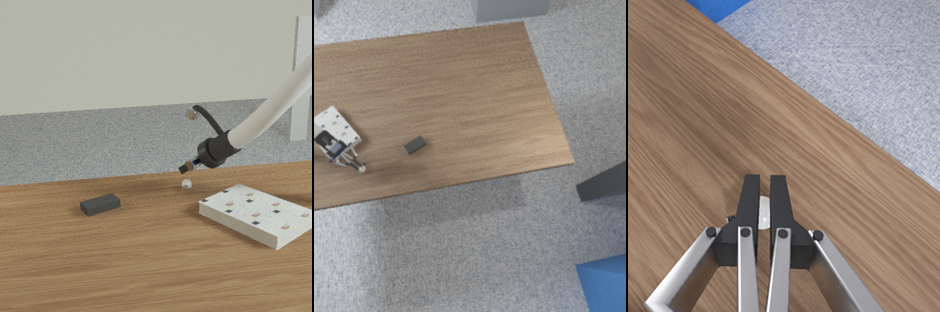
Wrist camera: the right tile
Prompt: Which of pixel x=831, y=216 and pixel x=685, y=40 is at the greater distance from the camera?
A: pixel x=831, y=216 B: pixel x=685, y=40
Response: B

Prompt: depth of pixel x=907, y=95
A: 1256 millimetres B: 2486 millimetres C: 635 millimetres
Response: A

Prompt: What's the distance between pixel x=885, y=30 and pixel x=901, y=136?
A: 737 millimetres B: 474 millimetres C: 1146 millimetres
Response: A

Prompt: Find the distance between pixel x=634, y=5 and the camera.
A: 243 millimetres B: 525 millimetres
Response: A

